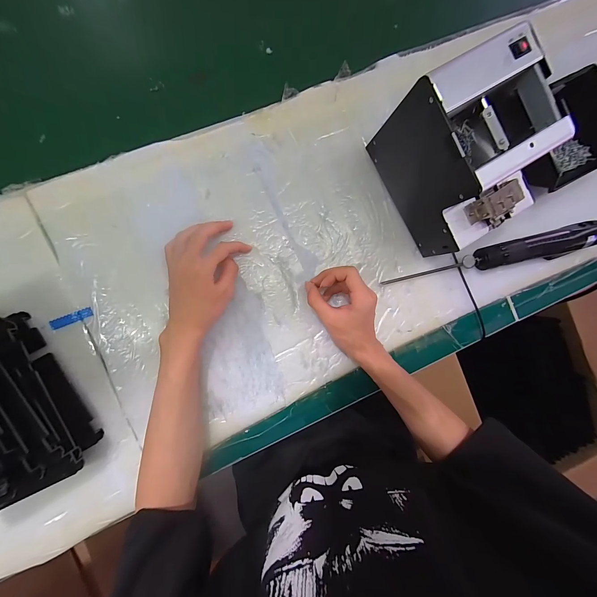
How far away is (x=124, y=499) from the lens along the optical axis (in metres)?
0.354

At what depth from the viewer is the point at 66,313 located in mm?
345

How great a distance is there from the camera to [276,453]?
0.392 metres

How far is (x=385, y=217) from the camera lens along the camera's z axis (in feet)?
1.317

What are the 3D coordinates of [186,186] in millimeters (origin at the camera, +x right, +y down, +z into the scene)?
(-149, -148, 364)

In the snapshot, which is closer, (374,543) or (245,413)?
(374,543)

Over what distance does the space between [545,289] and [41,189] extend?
73.7 cm

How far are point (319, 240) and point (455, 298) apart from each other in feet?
0.742

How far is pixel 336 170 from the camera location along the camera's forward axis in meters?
0.390

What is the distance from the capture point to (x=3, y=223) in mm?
336

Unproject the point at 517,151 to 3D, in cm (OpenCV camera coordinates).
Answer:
(21.7, -14.6, 27.3)

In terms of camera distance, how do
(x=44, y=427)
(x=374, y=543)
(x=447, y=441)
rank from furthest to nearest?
(x=447, y=441), (x=44, y=427), (x=374, y=543)

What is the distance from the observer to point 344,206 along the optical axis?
15.44 inches

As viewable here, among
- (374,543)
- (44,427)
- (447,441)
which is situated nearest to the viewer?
(374,543)

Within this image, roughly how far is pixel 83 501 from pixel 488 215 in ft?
2.001

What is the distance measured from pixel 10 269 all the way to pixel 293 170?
1.238ft

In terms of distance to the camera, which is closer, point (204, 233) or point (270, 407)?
point (204, 233)

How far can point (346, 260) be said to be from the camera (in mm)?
395

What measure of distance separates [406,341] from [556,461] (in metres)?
0.906

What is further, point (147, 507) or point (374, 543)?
point (147, 507)

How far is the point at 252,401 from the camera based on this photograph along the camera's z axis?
14.84 inches

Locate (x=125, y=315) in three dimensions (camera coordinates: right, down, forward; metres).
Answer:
(-0.223, 0.022, 0.353)

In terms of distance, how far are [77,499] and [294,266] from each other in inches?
15.92
